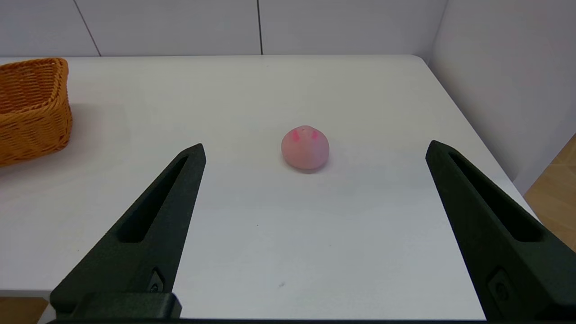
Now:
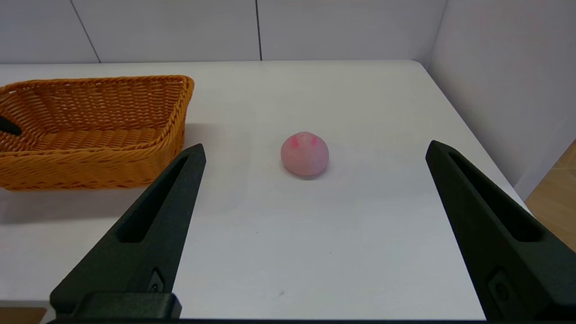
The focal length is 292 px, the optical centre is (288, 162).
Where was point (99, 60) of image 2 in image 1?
[99, 54]
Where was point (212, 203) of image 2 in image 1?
[212, 197]
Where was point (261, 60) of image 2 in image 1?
[261, 54]
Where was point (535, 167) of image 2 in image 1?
[535, 162]
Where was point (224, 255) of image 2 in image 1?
[223, 249]
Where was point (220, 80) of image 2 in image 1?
[220, 74]
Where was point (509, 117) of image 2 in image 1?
[509, 113]
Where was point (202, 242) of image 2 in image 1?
[201, 236]
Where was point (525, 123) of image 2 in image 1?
[526, 119]
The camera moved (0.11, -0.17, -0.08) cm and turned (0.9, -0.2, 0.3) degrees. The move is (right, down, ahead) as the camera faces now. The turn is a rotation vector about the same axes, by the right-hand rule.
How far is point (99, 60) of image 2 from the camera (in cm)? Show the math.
In image 1: (99, 54)
Lens distortion: small
Without the rotation = (99, 54) rotated by (-0.9, 0.2, -0.3) degrees = (101, 60)
Parallax in x = 101 - 99 = 2 px, too small to triangulate
Depth by eye: about 74.4 cm
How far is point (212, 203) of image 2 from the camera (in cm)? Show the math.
In image 1: (212, 197)
Lens distortion: small
Without the rotation = (212, 197) rotated by (-0.9, 0.2, -0.3) degrees = (213, 202)
Parallax in x = 213 - 212 = 1 px, too small to triangulate
Depth by eye: about 38.0 cm
